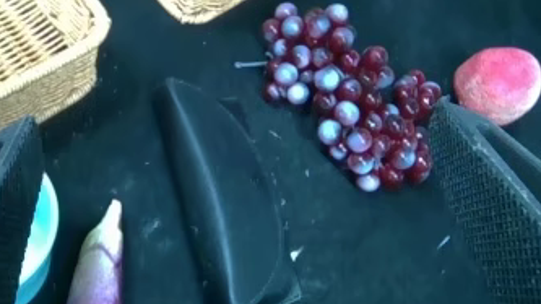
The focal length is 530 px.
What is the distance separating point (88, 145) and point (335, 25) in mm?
212

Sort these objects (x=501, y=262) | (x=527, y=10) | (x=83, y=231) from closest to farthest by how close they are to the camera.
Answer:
(x=501, y=262)
(x=83, y=231)
(x=527, y=10)

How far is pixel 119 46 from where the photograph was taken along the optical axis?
0.409 metres

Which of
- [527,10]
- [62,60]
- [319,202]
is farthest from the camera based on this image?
[527,10]

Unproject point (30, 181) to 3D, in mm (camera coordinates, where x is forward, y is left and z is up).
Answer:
(108, 52, -6)

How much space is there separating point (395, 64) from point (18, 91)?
1.158ft

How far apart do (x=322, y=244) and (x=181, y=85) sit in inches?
6.24

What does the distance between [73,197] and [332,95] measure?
21.1 centimetres

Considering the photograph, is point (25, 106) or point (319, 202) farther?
point (319, 202)

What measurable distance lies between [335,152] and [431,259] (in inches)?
4.49

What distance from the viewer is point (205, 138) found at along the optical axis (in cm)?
36.4

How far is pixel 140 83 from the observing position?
402 mm

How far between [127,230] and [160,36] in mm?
170

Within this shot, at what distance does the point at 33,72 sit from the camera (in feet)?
0.971

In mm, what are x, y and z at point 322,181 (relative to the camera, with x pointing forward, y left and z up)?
(429, -40, -23)

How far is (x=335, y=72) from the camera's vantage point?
41.4 cm

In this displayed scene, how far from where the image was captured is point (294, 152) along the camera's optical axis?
0.431m

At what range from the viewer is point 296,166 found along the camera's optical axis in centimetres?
42.6

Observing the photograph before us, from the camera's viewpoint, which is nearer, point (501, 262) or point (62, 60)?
point (501, 262)

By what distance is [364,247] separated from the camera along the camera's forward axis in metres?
0.417

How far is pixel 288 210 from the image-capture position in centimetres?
40.5

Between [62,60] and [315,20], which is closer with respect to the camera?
[62,60]

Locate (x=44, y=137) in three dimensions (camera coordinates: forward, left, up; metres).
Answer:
(0.353, 0.160, 0.010)
